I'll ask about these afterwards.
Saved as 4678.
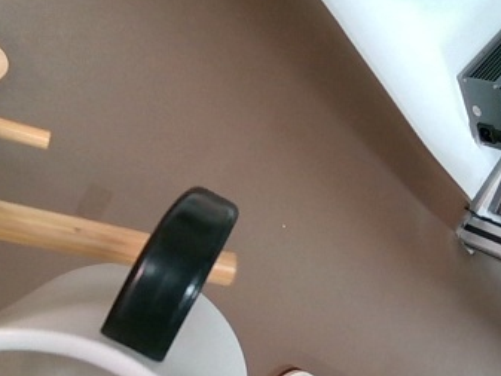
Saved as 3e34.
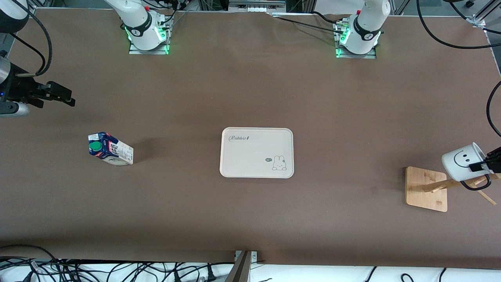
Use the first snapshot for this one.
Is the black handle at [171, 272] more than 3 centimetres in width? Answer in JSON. {"estimate": false}
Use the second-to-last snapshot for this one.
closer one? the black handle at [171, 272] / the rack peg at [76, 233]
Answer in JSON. {"estimate": "black handle"}
